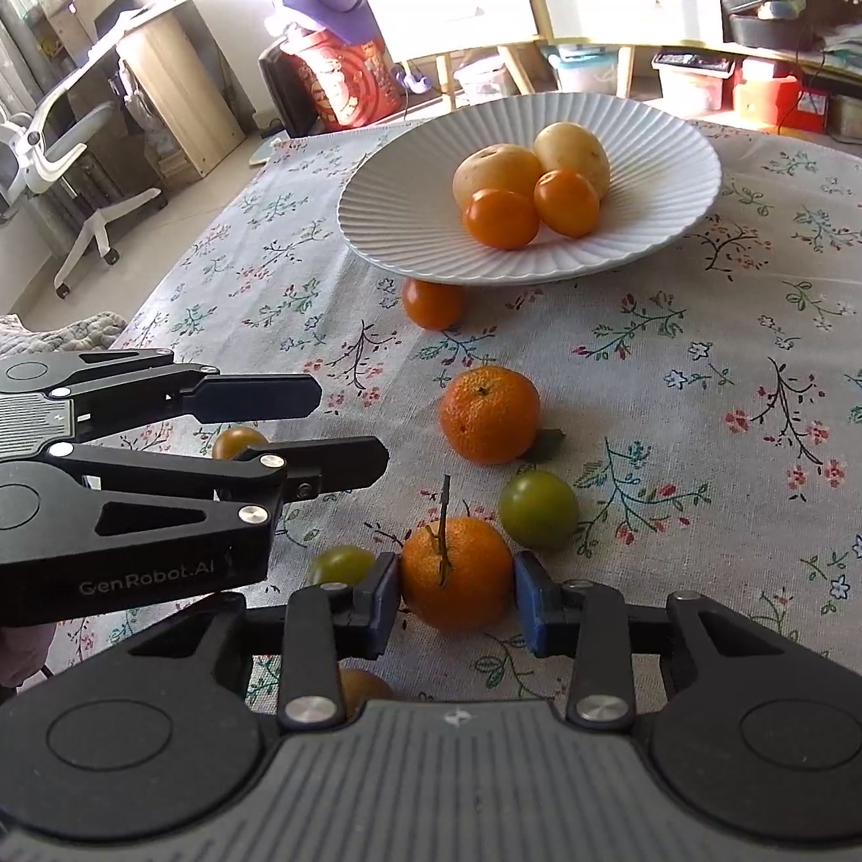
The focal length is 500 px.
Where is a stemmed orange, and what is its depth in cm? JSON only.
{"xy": [457, 574], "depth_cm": 13.1}
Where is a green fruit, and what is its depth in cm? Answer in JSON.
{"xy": [540, 509], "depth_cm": 15.7}
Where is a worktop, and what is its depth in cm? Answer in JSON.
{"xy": [792, 412], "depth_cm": 16.3}
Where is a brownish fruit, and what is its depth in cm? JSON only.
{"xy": [364, 687], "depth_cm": 14.5}
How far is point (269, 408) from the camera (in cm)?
18.6
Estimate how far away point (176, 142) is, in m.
1.30
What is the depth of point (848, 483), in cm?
14.3
